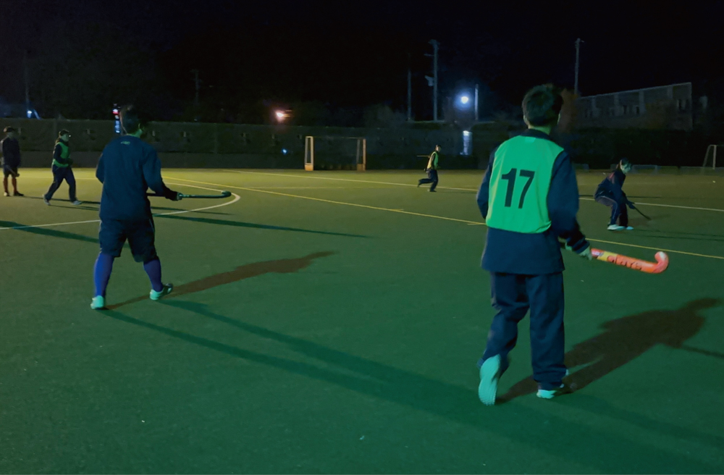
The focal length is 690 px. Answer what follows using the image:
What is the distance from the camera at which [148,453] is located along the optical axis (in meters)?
3.41

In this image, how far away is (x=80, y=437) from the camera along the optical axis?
3584 millimetres

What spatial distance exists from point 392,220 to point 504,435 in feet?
33.5

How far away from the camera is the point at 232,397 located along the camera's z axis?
419cm

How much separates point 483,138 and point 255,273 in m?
42.6

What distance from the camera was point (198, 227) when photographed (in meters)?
12.2

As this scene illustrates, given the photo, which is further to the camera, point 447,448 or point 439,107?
point 439,107

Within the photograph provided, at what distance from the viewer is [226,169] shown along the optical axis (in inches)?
1591

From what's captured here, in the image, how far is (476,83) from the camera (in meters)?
72.2

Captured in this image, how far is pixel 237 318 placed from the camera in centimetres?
606

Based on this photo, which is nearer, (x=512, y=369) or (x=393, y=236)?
(x=512, y=369)

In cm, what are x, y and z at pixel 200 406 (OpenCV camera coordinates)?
(-95, 99, 404)

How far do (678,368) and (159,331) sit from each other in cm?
394

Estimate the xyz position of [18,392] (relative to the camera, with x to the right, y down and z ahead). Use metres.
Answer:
(-2.10, 0.95, 4.22)

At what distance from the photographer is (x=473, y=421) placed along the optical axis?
3.87m

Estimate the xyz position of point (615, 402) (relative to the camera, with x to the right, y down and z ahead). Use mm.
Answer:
(1533, 995, 4168)

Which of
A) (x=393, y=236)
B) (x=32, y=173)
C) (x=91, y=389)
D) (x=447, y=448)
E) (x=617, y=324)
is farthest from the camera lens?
(x=32, y=173)

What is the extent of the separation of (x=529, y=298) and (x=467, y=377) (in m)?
0.84

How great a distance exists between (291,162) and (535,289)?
39.1m

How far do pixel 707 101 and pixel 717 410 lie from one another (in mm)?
54289

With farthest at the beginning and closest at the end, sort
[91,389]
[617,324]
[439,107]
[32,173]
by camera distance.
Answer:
[439,107] > [32,173] > [617,324] > [91,389]

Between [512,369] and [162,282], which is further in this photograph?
[162,282]

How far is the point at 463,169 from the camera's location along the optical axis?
149 feet
